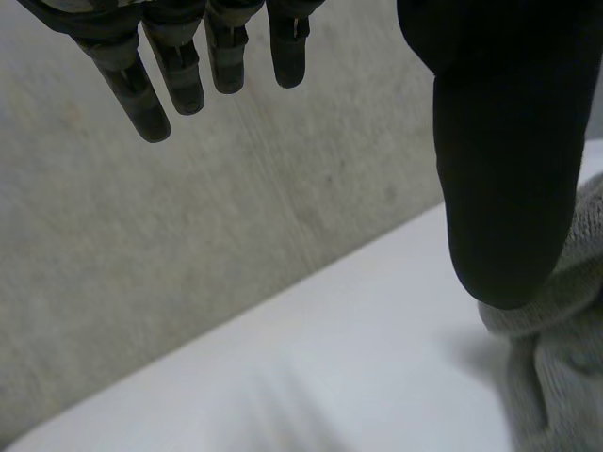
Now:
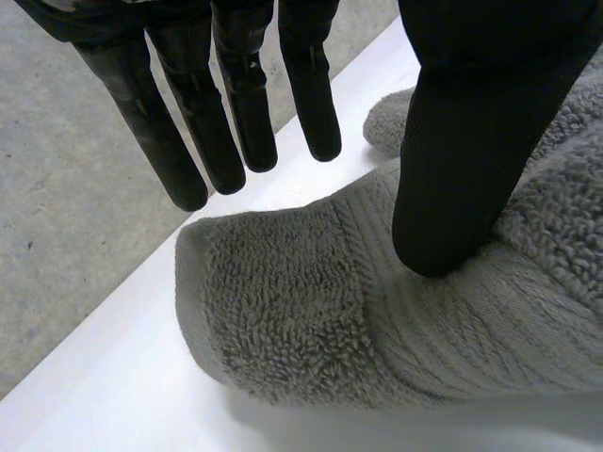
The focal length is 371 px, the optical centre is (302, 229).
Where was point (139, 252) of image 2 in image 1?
[248, 302]
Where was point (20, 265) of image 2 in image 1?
[179, 290]
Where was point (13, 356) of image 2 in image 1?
[157, 344]
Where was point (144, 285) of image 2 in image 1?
[244, 334]
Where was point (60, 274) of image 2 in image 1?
[198, 302]
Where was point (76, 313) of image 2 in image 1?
[198, 330]
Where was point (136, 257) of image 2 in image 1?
[245, 305]
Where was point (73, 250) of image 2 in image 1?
[210, 289]
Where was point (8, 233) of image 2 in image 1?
[180, 269]
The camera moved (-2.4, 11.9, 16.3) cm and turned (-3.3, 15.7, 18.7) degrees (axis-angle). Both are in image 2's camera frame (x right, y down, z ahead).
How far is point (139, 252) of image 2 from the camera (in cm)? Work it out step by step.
Match in image 1: (248, 302)
Lens distortion: small
Corrected for the turn = (248, 302) rotated by (3.3, -15.7, -18.7) degrees = (166, 316)
Parallax in y = 316 - 252 = 64 px
Pixels from centre = 316 - 229 = 87 px
Depth = (focal length * move down - pixels from centre * move ahead) / parallax = (371 * 11.9 - 87 * 16.3) / 64 = (4414.9 - 1418.1) / 64 = 2996.8 / 64 = 46.8 cm
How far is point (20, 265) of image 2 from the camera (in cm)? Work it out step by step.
Match in image 1: (179, 290)
Lens distortion: small
Corrected for the turn = (179, 290) rotated by (3.3, -15.7, -18.7) degrees = (83, 333)
Parallax in y = 333 - 265 = 68 px
Pixels from centre = 333 - 229 = 104 px
Depth = (focal length * move down - pixels from centre * move ahead) / parallax = (371 * 11.9 - 104 * 16.3) / 68 = (4414.9 - 1695.2) / 68 = 2719.7 / 68 = 40.0 cm
